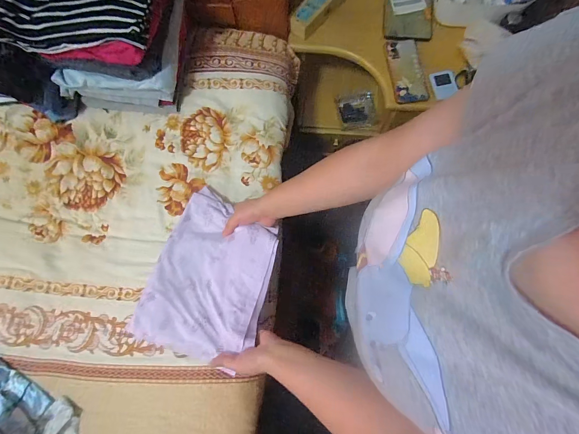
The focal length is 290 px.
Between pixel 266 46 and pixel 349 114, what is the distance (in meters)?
0.300

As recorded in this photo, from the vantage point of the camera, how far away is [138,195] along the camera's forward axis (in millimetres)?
621

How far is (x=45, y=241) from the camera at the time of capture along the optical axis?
0.609m

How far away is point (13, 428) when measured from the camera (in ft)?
1.675

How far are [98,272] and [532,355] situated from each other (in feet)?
2.207

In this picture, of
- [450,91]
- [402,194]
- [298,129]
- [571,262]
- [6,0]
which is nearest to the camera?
[571,262]

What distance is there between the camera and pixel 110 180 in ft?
2.069

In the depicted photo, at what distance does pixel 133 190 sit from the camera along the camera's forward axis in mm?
624

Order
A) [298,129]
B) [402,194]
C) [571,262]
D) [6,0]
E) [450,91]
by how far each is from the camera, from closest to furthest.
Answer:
[571,262] < [402,194] < [6,0] < [450,91] < [298,129]

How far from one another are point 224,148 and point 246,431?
55.1 cm

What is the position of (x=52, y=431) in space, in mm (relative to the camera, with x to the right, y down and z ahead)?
(-416, 376, 506)

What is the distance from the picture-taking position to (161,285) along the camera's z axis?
1.735ft

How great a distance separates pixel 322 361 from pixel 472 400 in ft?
0.828

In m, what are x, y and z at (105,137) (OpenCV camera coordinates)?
(-0.420, -0.182, 0.656)

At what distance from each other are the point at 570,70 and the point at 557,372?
0.618 feet

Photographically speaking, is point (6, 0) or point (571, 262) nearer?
point (571, 262)

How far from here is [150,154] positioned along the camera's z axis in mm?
635

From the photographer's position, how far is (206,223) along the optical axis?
56.9 centimetres

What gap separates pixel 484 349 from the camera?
7.88 inches

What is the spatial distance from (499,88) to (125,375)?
68.4cm

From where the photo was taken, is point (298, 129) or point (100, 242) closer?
point (100, 242)

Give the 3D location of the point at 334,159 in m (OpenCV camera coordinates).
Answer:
(0.066, -0.085, 0.425)

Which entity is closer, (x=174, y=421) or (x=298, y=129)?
(x=174, y=421)
